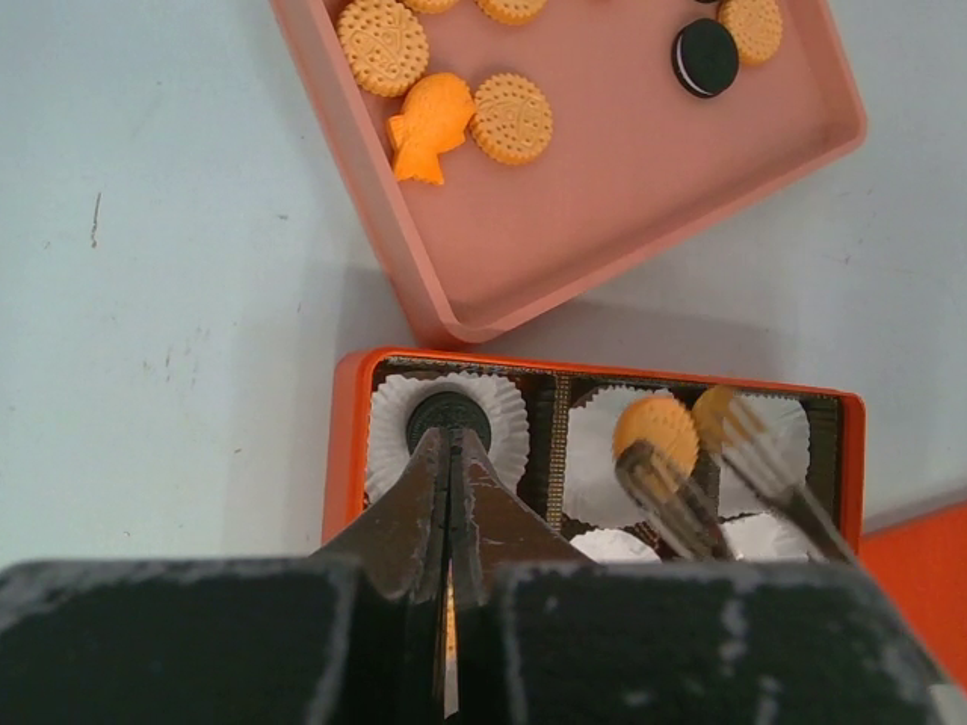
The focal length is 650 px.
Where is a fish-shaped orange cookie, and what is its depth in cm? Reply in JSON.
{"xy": [425, 129], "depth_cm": 32.3}
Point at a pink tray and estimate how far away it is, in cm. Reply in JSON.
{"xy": [496, 242], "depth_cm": 35.8}
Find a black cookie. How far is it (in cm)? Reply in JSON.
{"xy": [706, 56], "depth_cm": 39.8}
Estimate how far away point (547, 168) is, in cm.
37.1
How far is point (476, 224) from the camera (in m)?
0.35
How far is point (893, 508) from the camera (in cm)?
49.6
